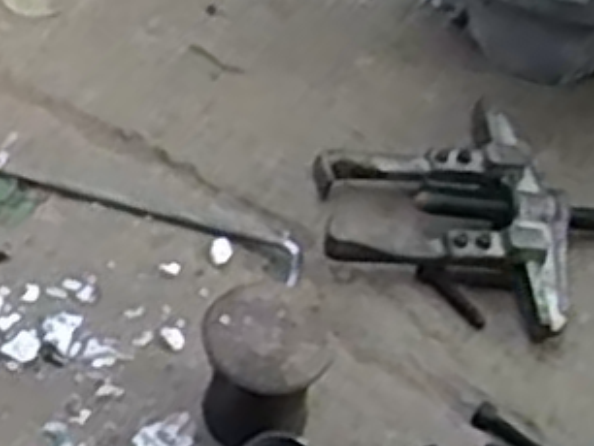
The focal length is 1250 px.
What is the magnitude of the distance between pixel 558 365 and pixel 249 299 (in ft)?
0.611

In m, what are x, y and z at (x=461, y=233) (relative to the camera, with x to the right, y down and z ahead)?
(0.086, 0.005, 0.662)

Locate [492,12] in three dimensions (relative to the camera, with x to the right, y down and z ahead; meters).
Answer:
(0.121, -0.131, 0.776)

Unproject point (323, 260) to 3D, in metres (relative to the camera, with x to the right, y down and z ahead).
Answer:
(0.014, 0.020, 0.678)

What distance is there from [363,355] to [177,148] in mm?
170

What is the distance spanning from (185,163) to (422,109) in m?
0.154

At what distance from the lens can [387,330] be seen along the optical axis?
0.656 meters

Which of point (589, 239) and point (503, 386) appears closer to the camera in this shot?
point (503, 386)

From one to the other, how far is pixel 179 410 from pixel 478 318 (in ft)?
0.555

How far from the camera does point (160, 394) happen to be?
614 millimetres

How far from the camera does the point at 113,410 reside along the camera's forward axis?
0.604 m

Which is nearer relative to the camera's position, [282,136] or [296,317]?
[296,317]

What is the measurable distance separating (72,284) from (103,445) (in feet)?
0.314

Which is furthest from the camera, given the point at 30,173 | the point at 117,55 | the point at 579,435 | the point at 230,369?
the point at 117,55

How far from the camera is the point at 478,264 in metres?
0.665

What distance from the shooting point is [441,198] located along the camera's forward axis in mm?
693

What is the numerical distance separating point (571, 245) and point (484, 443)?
0.142 meters

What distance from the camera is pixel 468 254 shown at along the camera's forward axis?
664 millimetres

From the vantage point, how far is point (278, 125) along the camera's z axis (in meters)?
0.745

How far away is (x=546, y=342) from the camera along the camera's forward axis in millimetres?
658

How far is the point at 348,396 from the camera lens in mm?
623

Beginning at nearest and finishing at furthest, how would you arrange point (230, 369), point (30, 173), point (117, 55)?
1. point (230, 369)
2. point (30, 173)
3. point (117, 55)

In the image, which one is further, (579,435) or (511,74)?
(511,74)
